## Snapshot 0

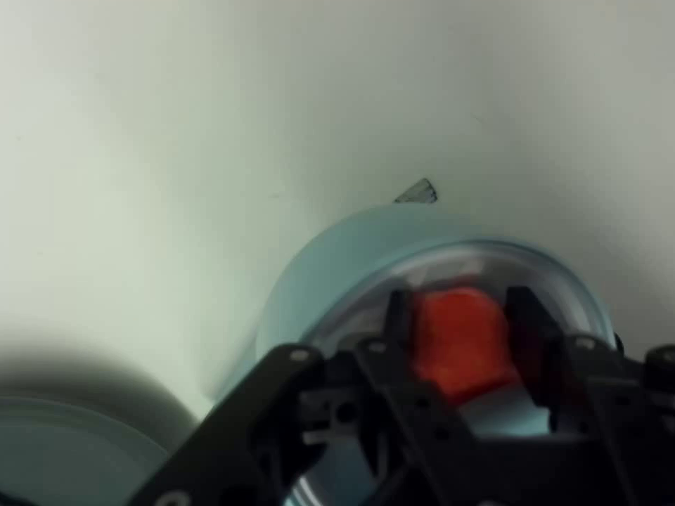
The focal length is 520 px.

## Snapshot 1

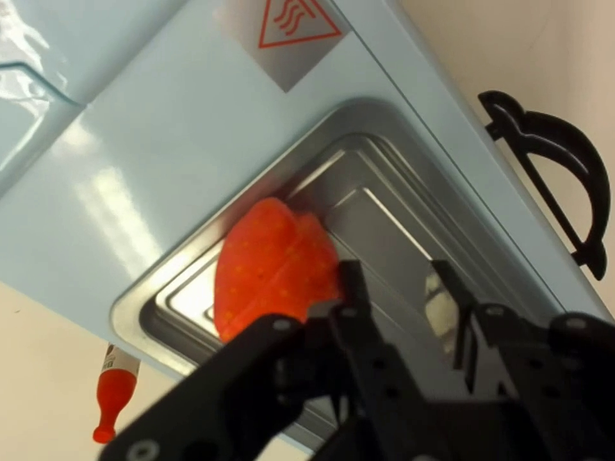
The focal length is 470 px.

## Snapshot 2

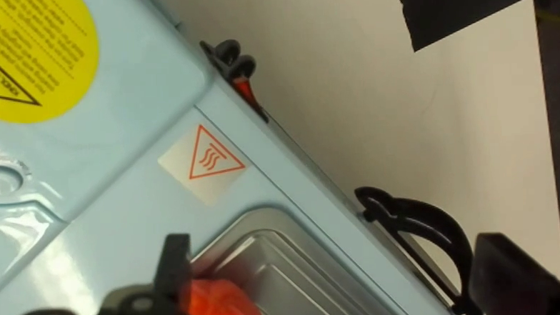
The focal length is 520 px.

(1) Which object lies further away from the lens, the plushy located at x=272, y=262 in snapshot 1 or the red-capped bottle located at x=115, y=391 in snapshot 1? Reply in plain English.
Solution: The red-capped bottle is the farther one.
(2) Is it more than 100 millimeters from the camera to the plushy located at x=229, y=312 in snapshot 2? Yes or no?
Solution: Yes
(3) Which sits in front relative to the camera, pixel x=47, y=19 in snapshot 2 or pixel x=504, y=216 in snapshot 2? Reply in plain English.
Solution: Pixel x=47, y=19 in snapshot 2 is in front.
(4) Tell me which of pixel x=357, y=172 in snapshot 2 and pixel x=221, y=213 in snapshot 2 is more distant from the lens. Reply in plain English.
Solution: That's pixel x=357, y=172 in snapshot 2.
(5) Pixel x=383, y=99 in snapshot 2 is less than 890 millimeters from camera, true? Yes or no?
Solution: Yes
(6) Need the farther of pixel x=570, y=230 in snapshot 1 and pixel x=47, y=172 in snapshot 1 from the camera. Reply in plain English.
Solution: Pixel x=570, y=230 in snapshot 1, I'd say.
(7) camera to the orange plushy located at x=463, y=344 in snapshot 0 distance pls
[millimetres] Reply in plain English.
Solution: Maybe 155 millimeters.
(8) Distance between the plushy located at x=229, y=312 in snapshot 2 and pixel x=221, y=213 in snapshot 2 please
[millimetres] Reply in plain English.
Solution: It's about 49 millimeters.
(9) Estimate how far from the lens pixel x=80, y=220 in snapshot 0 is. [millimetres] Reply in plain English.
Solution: 303 millimeters, roughly.
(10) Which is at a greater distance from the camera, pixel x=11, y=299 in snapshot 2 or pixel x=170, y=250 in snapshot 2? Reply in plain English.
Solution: Farther: pixel x=11, y=299 in snapshot 2
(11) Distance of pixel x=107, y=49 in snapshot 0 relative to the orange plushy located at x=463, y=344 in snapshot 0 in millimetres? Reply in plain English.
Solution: About 243 millimeters, straight-line.
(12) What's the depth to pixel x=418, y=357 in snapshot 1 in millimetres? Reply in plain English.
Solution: I'd say 243 millimeters.
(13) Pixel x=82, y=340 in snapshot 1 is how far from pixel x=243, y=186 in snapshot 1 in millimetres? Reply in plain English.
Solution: Close to 380 millimeters.
